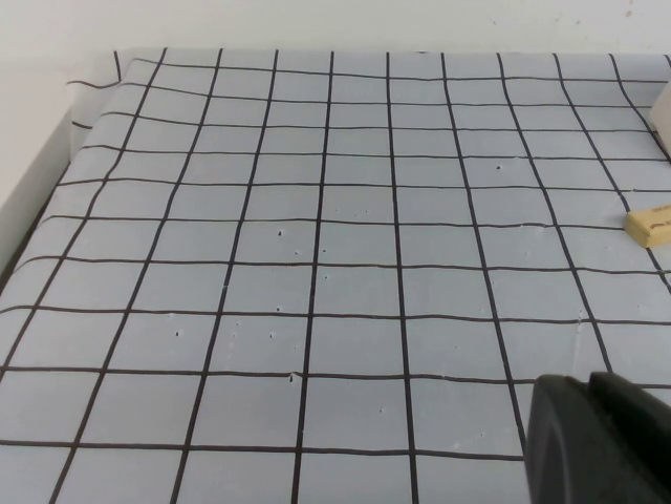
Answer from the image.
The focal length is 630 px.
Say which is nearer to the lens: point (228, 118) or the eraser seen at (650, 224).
the eraser seen at (650, 224)
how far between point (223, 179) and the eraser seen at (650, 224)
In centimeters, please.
27.5cm
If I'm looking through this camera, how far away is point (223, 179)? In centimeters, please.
43.8cm
